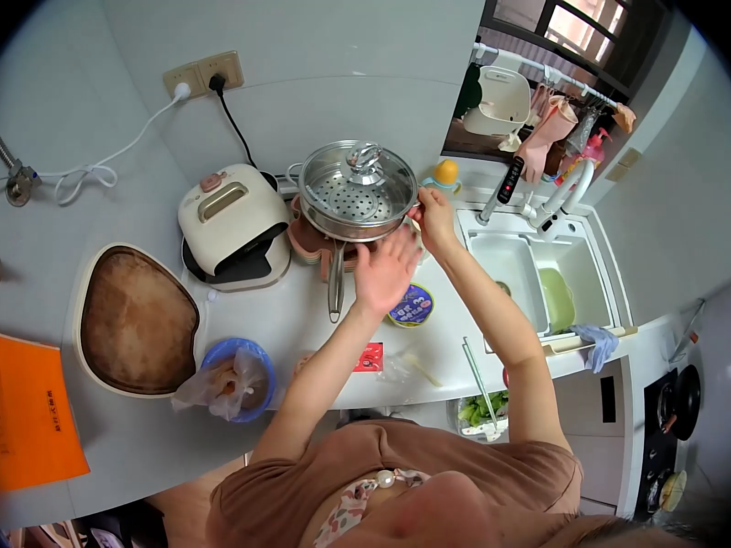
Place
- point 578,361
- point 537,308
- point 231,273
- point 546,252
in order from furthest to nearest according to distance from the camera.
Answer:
point 546,252, point 537,308, point 578,361, point 231,273

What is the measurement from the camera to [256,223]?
51.5 cm

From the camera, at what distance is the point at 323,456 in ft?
0.916

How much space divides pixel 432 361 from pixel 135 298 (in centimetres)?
66.1

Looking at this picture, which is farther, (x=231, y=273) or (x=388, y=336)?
(x=388, y=336)

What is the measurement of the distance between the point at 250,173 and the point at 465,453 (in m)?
0.667

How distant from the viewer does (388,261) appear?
1.468 feet

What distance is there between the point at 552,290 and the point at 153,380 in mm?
1245

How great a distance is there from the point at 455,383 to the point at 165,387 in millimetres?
658

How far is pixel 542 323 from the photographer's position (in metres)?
0.734

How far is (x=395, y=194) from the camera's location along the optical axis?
0.506 m

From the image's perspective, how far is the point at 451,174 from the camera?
0.664 m

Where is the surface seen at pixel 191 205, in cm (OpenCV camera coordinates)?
(-38.9, -16.2, 53.2)

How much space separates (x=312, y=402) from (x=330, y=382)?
41 mm

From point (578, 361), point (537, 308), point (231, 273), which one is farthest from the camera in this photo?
point (537, 308)

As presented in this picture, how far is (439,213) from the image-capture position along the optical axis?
408mm

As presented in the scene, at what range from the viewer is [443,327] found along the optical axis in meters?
0.667

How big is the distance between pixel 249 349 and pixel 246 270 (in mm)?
169

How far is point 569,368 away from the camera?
0.619 meters

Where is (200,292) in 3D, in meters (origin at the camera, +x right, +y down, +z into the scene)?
(-0.436, 0.043, 0.654)

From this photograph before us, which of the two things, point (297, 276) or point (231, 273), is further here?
point (297, 276)

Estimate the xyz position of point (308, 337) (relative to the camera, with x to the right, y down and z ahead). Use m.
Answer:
(-0.137, 0.151, 0.657)
